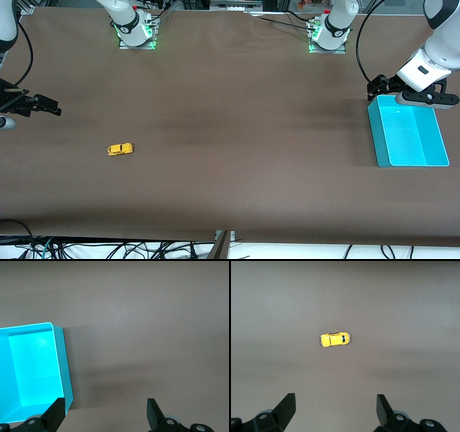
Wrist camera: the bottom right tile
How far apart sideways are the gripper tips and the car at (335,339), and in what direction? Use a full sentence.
To line the gripper up with the car at (335,339), it needs to move 2.6 cm left.
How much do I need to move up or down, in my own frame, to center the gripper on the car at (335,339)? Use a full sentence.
The up/down move of the end effector in its own frame that lines it up with the car at (335,339) is 4.6 cm up.
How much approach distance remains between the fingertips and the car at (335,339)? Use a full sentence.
The axial distance from the jaws to the car at (335,339) is 34.4 cm.
